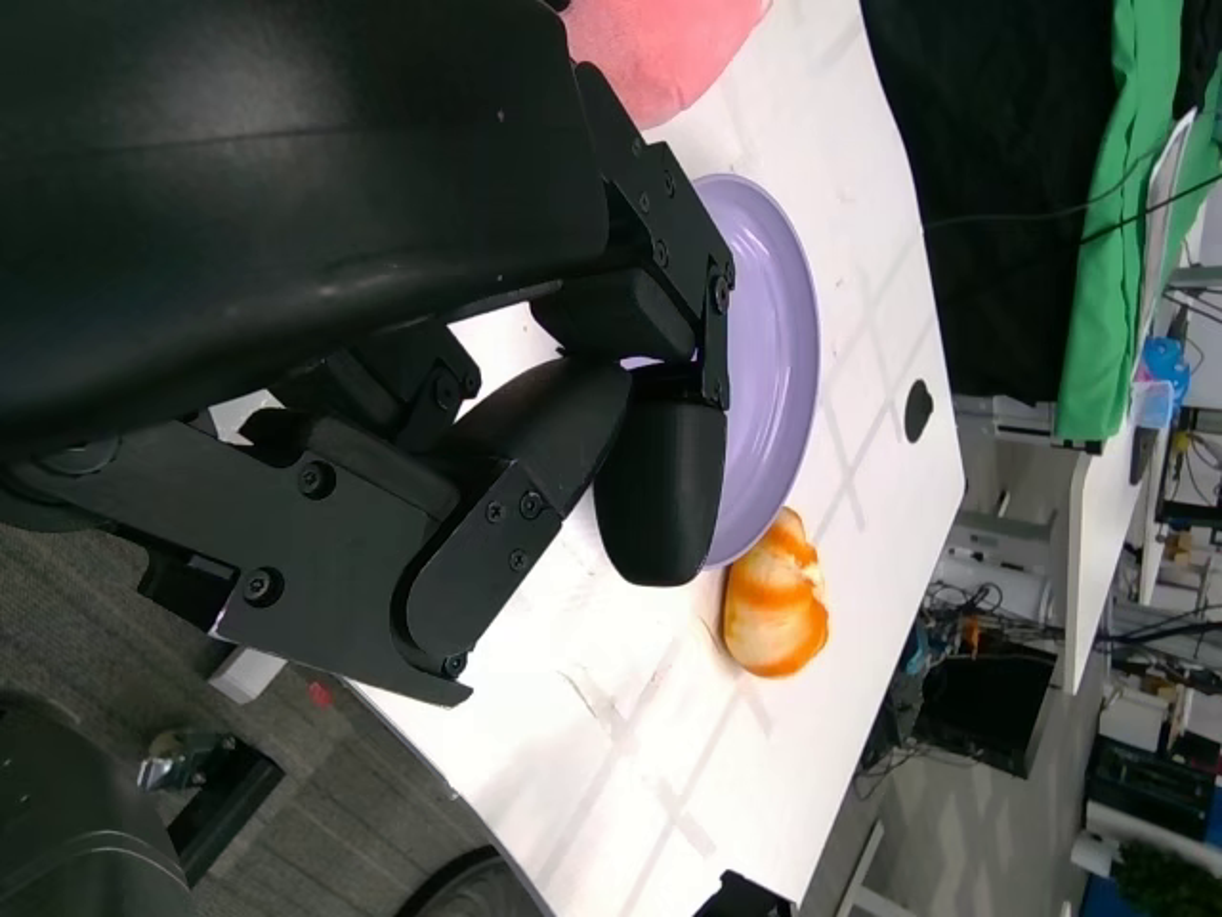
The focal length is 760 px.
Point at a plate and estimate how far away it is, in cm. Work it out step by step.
Pixel: (774, 306)
Opposite edges: (754, 185), (764, 532)
Apparent span = √((764 − 754)² + (532 − 185)²) = 347 px
Physical span ≈ 20.1 cm
Depth = focal length × physical span ÷ apparent span = 760 × 20.1 ÷ 347 = 44.0 cm
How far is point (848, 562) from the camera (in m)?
0.63
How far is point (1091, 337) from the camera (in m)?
0.92
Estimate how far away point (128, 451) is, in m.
0.07
